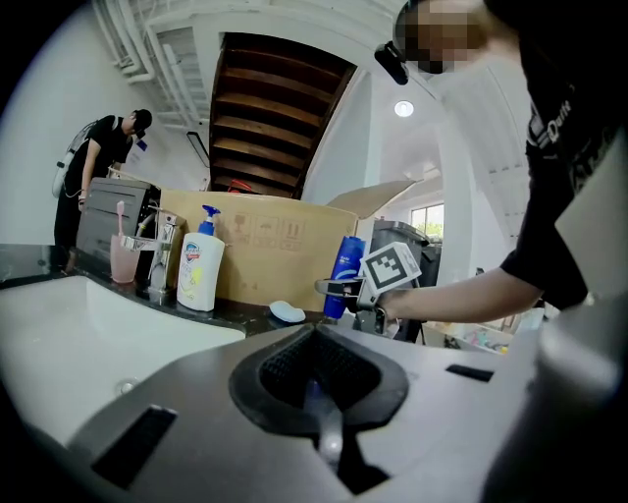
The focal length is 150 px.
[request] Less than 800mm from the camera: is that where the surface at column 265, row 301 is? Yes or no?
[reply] Yes.
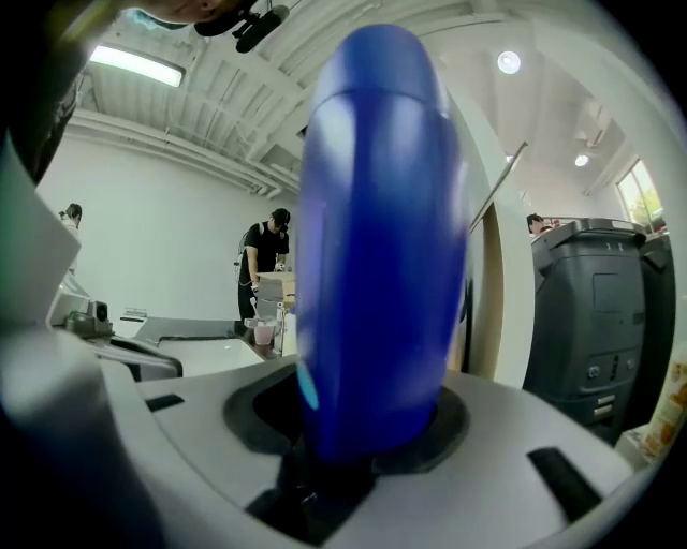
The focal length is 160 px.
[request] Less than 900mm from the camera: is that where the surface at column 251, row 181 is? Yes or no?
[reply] No.
